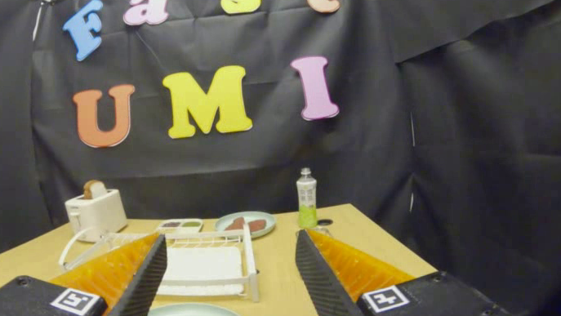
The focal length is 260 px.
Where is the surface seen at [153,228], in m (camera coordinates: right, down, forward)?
(-0.457, 0.316, 0.874)

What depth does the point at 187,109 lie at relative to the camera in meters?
1.013

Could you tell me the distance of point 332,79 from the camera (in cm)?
107.1

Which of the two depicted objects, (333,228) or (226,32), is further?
(226,32)

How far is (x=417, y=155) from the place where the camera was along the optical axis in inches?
42.32

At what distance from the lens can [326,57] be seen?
105.9 centimetres

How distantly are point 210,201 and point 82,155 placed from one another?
2.076 ft

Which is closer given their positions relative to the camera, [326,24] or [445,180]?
[445,180]

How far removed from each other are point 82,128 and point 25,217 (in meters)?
0.593

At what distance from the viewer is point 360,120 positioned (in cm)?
110.7

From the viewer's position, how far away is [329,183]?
1.115m

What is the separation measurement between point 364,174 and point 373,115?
294 mm

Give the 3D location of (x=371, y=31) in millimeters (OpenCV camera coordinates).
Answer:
(469, -664, 1066)

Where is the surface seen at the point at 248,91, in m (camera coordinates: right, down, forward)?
(-0.126, -0.310, 1.045)

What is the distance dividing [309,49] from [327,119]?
36.1 cm

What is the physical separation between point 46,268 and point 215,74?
102.7 centimetres

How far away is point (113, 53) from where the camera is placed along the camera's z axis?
91.6 cm

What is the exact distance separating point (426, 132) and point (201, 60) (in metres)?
1.027

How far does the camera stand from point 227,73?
3.361 feet

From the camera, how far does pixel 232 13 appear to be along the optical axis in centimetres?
99.8
